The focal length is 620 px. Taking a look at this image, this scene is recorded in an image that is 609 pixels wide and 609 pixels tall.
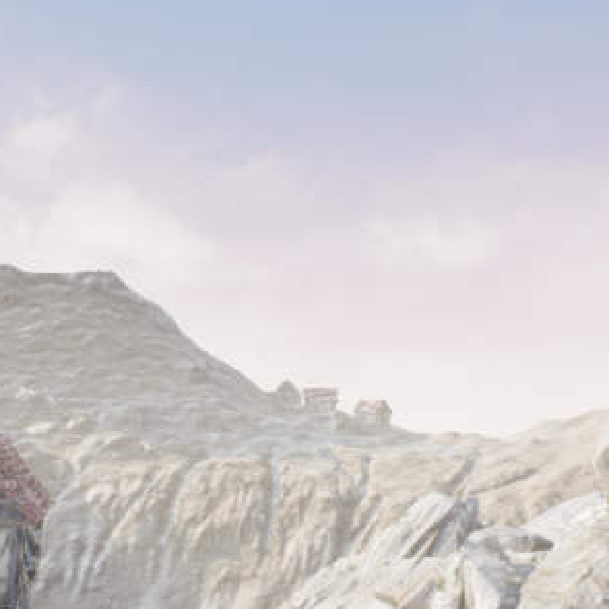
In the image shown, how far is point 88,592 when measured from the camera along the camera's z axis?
136ft

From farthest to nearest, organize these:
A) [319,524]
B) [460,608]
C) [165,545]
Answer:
[319,524]
[165,545]
[460,608]

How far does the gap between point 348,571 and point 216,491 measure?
1771cm

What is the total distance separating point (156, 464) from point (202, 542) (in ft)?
55.8

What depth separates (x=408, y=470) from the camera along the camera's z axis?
213ft

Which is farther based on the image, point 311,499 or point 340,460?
point 340,460

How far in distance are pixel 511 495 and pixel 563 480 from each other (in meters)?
5.01

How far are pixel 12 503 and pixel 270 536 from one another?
3510cm

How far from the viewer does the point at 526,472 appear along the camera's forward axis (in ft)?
196

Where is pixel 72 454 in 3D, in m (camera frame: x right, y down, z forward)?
(-25.60, 16.69, 63.89)

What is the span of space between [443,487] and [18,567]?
1852 inches

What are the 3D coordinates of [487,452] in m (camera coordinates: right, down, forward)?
(20.28, 17.37, 72.24)

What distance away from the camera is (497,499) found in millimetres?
52697

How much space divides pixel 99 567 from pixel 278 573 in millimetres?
13877

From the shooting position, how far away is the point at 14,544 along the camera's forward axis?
19559 millimetres

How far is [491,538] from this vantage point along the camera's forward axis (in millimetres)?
37446

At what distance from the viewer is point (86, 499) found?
5346 cm

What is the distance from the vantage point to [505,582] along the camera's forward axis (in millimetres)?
32572

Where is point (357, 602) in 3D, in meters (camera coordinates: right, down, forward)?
(3.27, 19.04, 38.05)

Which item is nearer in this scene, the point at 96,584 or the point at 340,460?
the point at 96,584

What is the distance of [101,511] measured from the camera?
5178cm

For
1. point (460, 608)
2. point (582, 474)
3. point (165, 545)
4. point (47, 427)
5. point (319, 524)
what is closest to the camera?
point (460, 608)
